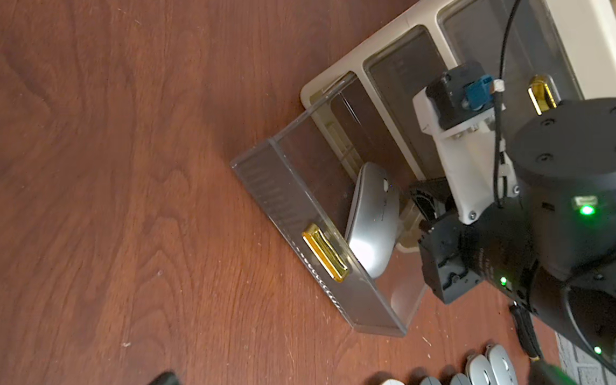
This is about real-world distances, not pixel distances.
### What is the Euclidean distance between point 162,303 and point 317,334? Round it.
0.13 m

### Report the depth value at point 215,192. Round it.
0.29 m

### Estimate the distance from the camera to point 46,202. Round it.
0.23 m

